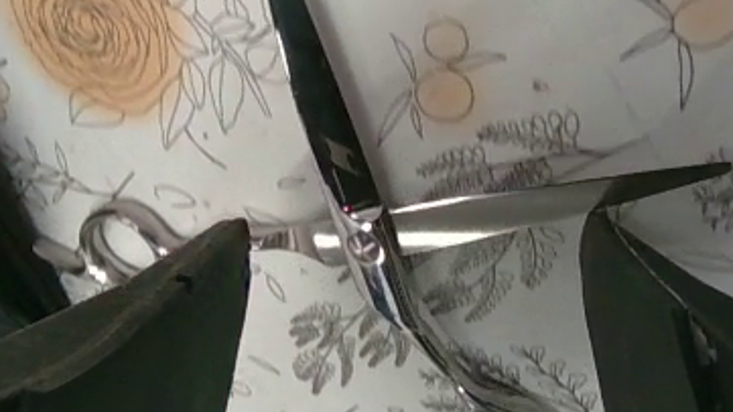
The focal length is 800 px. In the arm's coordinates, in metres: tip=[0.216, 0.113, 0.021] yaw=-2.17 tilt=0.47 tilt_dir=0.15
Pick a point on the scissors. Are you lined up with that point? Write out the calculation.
Scissors: pixel (362, 236)
Going straight down, the gripper lands at: (436, 206)
Offset right in the image ≈ -0.014 m
Offset up in the image ≈ -0.007 m
Image right, in the arm's axes = (cos(yaw), sin(yaw)) = (cos(-2.17), sin(-2.17)) = (-0.564, -0.826)
Image up, in the arm's axes = (-sin(yaw), cos(yaw)) = (0.826, -0.564)
Move = offset right × image right + offset up × image up = -0.014 × (-0.564, -0.826) + (-0.007) × (0.826, -0.564) = (0.002, 0.016) m
Target = tip + move = (0.216, 0.113) + (0.002, 0.016) = (0.218, 0.129) m
Length of the move = √(0.002² + 0.016²) = 0.016 m
Lined up (within 0.02 m)? 0.016 < 0.02, so yes
